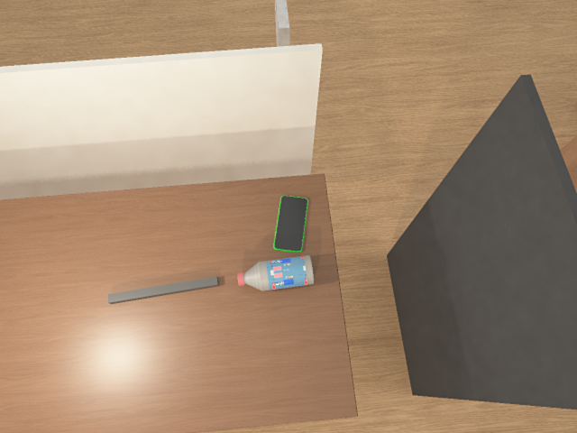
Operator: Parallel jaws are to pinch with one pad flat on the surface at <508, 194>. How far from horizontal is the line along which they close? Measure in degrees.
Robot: 0°.
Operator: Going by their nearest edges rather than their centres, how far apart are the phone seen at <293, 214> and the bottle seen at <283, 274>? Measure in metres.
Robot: 0.026m.
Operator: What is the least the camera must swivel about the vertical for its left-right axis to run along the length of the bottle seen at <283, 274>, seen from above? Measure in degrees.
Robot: 8°.
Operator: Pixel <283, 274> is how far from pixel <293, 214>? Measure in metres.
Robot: 0.179m.
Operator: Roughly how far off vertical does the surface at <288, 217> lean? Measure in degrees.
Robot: 90°.
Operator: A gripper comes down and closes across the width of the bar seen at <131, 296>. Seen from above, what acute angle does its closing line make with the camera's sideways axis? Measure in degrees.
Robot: 81°.
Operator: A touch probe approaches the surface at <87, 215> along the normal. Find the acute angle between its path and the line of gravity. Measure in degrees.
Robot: 0°.
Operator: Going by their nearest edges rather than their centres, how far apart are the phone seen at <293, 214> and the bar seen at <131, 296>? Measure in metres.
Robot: 0.151m.
